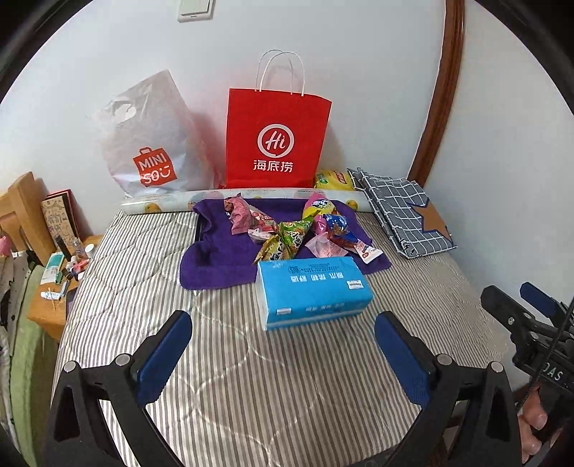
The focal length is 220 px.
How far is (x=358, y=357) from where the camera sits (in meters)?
0.275

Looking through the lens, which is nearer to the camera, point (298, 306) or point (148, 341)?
point (148, 341)

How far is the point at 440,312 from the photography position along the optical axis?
0.349m

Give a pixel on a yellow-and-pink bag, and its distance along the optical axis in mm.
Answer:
(318,207), 443 mm

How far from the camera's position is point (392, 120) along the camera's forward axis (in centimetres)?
58.0

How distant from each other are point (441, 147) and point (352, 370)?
791mm

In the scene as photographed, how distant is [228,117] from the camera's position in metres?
0.407

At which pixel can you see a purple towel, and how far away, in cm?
(215,259), 37.6 cm

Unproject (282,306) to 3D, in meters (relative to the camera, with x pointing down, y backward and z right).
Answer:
(0.070, -0.264, -0.001)

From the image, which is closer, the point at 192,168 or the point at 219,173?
the point at 192,168

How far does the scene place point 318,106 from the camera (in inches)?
16.24

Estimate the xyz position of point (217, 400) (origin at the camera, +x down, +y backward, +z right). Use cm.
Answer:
(18.0, -21.0, -7.8)

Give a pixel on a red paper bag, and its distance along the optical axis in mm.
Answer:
(276, 144), 471 mm

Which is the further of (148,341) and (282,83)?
(282,83)

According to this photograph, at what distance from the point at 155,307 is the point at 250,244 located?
0.210m

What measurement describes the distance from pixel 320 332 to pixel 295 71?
61.0 cm

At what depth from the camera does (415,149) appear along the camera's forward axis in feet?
2.182

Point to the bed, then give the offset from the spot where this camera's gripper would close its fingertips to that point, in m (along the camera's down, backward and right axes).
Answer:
(251, 377), offset (0.125, -0.109, -0.039)

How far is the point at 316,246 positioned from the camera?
1.364 ft

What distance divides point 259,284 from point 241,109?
0.364 meters

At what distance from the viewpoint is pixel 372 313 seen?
34.1 centimetres

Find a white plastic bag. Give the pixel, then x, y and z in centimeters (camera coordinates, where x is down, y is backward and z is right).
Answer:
(147, 144), at (-21.9, -35.8, -28.3)

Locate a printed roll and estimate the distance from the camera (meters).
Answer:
[161,207], 0.441 meters
